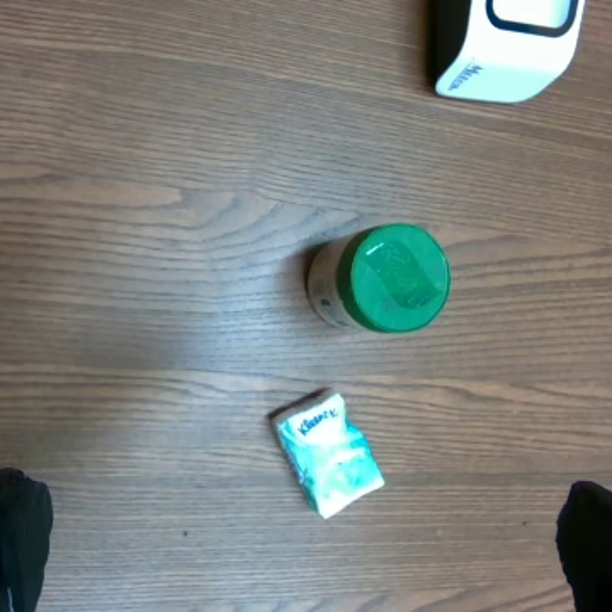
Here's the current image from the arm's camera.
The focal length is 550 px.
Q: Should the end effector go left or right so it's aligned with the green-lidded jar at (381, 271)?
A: Right.
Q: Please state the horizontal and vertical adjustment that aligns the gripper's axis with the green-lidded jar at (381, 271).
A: Right 4.9 cm, down 5.0 cm.
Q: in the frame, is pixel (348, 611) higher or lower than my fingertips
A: Lower.
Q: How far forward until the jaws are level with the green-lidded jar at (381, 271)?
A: 22.7 cm.
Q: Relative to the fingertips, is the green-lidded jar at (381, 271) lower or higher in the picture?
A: Higher.
